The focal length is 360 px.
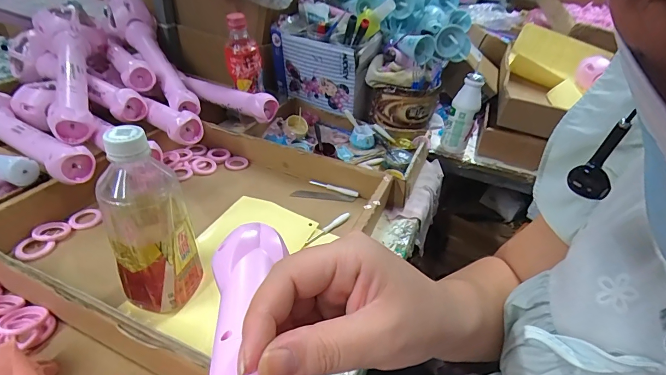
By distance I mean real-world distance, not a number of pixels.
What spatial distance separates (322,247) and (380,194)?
1.076 feet

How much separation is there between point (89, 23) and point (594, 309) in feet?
2.605

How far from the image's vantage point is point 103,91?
55.5cm

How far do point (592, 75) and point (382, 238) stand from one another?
638 mm

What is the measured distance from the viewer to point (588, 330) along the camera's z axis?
207 millimetres

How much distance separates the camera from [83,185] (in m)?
0.461

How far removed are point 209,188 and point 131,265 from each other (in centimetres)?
22.1

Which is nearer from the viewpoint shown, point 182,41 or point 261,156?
point 261,156

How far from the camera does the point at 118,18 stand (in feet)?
2.265

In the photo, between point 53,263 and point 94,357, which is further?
point 53,263

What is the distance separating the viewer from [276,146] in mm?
583

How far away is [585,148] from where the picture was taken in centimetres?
23.1

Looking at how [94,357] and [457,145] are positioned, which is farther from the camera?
[457,145]

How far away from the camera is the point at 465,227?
0.877 meters

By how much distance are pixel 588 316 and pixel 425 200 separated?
0.368 m

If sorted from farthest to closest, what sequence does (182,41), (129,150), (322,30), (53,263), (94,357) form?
(182,41), (322,30), (53,263), (94,357), (129,150)

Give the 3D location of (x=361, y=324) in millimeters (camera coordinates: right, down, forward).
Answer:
(13, 60, 160)

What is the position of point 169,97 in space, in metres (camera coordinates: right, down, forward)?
(-0.273, -0.150, 0.607)

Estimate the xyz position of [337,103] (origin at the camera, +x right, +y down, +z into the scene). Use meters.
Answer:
(0.009, -0.161, 0.701)

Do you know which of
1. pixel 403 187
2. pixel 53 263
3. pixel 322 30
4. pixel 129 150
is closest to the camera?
pixel 129 150

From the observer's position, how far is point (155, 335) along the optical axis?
0.295m

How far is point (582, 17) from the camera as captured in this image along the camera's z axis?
45.72 inches

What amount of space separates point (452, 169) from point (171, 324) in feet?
1.838
